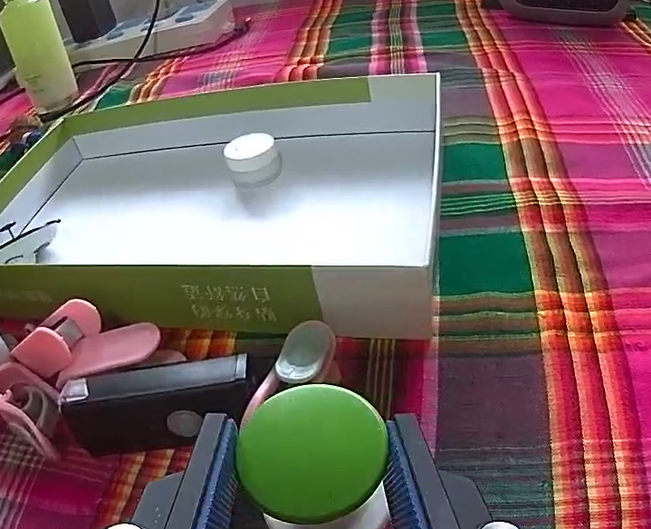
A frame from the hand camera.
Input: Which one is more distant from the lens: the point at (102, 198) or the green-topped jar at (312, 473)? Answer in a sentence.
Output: Between the point at (102, 198) and the green-topped jar at (312, 473), the object deeper in the scene is the point at (102, 198).
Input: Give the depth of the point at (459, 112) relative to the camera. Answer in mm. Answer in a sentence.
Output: Along the camera's viewing axis, the point at (459, 112) is 310 mm out.
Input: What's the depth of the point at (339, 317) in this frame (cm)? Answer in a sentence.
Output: Relative to the camera, the point at (339, 317) sits at a depth of 19.3 cm.
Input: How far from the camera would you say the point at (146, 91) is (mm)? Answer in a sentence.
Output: Relative to the camera, the point at (146, 91) sits at a depth of 421 mm.
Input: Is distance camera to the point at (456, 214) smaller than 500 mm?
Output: Yes.
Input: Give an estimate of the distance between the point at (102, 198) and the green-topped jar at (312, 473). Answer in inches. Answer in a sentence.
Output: distance from the point at (102, 198) to the green-topped jar at (312, 473) is roughly 9.9 in
